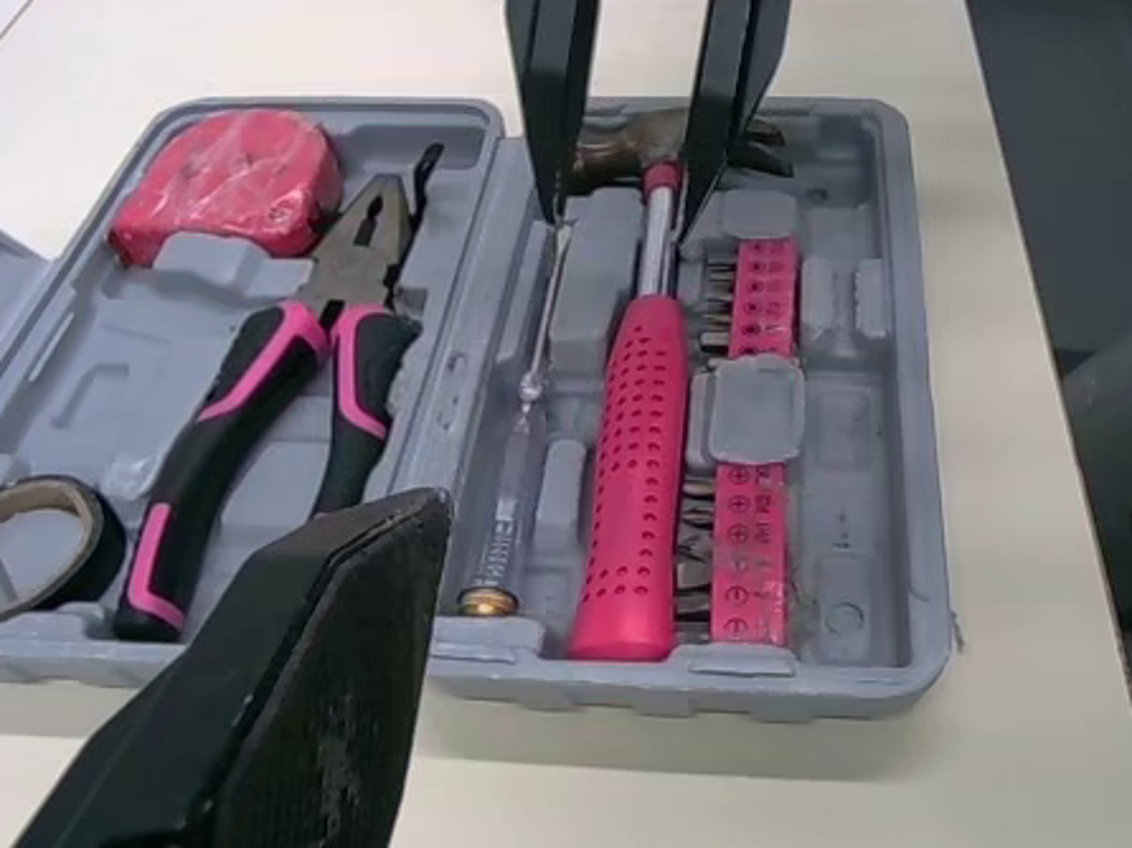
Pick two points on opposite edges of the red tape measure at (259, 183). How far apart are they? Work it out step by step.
Real span: about 6.4 cm
Endpoints: (133, 190), (340, 179)
Span in pixels = sqrt((340 - 133)^2 + (190 - 179)^2) = 207 px
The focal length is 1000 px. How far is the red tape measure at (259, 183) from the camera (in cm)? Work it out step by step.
Distance from the camera = focal length * real span / span in pixels = 1000 * 6.4 / 207 = 30.9 cm
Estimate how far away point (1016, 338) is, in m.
0.28
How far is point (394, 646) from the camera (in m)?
0.08
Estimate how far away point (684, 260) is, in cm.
29.2
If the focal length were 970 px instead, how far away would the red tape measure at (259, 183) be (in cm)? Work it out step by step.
Distance from the camera = focal length * real span / span in pixels = 970 * 6.4 / 207 = 30.0 cm
